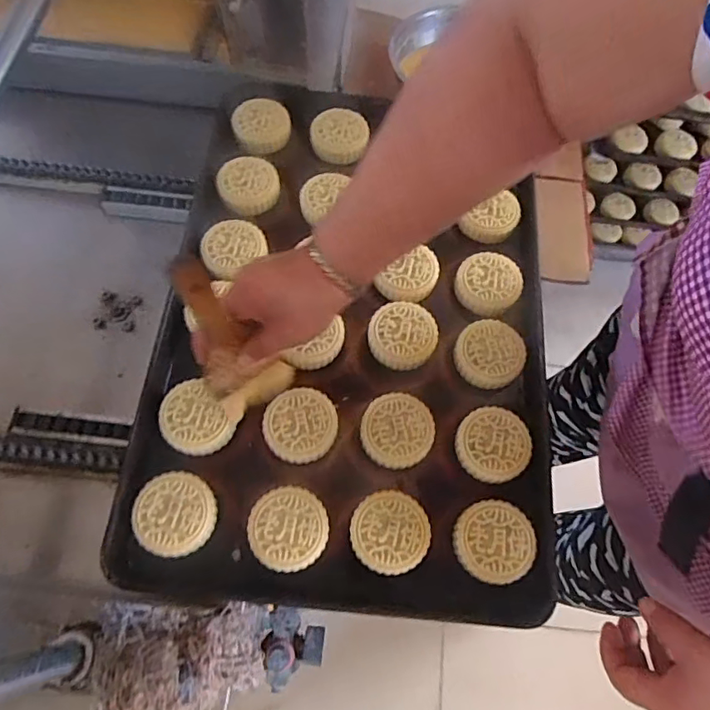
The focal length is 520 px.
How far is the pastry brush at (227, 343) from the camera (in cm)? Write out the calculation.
Opposite edges: (170, 264), (282, 393)
Real size across the view ≈ 13.9 cm
Apparent size = √((282 − 170)² + (393 − 264)²) = 171 px
Distance = focal length × real size / apparent size = 520 × 13.9 / 171 = 42.3 cm
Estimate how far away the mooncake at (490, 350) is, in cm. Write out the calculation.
Opposite edges: (452, 355), (526, 355)
Real size across the view ≈ 7.8 cm
Apparent size = 526 − 452 = 74 px
Distance = focal length × real size / apparent size = 520 × 7.8 / 74 = 54.8 cm
